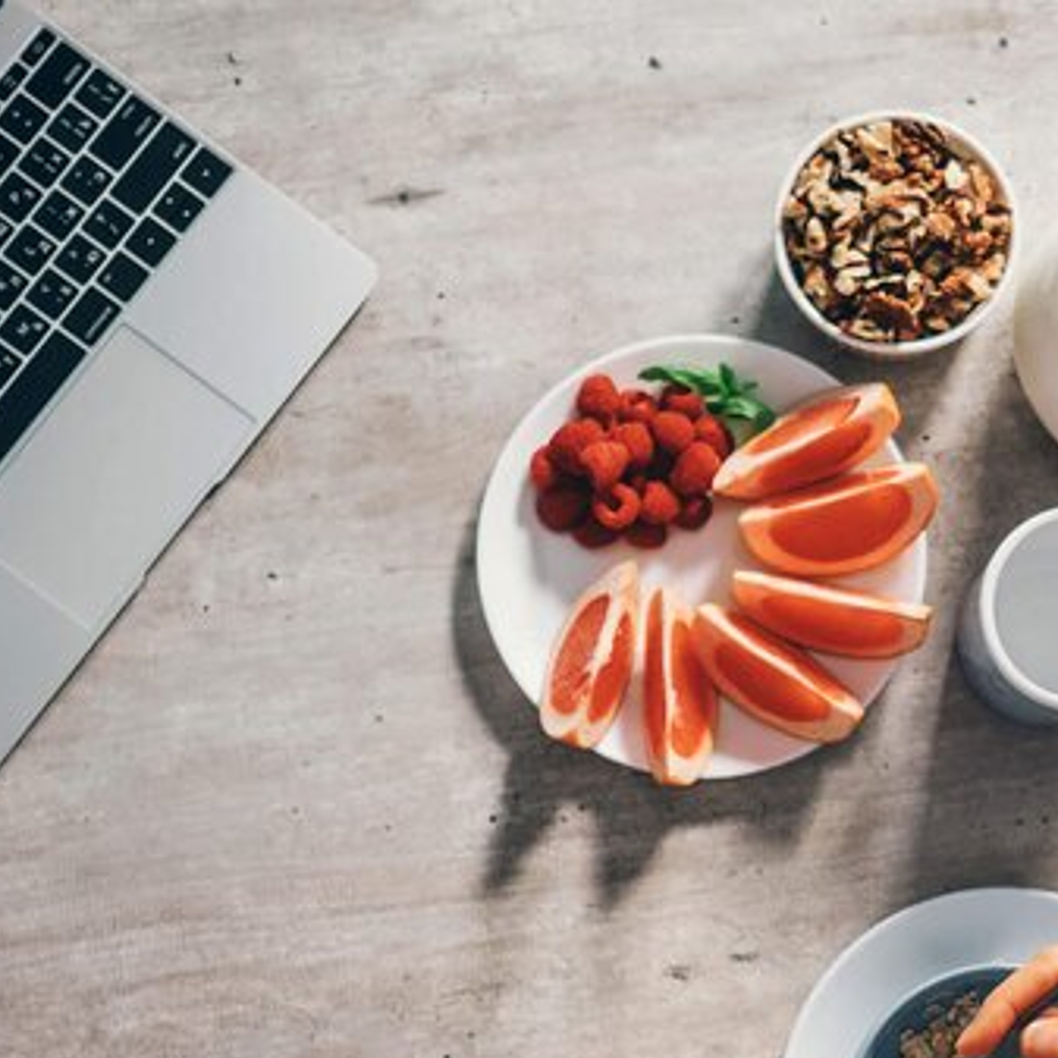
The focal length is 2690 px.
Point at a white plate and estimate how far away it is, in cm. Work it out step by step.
Position in the image: (676, 566)
Endpoints: (491, 472), (890, 673)
Size in pixels = √((890 − 491)² + (673 − 472)²) = 447 px
Physical size ≈ 18.5 cm
Distance from the camera = focal length × physical size / size in pixels = 2690 × 18.5 / 447 = 111.3 cm
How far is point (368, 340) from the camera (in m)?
1.14
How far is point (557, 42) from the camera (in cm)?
114.9
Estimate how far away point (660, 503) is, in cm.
110.9
